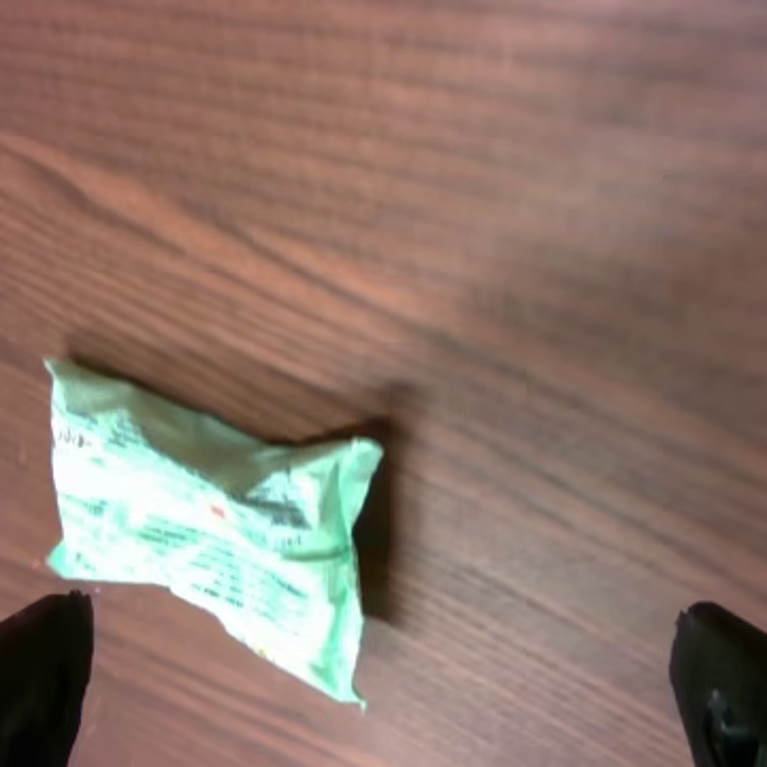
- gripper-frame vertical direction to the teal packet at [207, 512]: Down.
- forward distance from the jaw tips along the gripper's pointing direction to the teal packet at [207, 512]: 9.7cm.
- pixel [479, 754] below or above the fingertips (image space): Below.
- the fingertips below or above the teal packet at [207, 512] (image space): Below.
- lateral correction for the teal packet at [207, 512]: 5.2cm left.
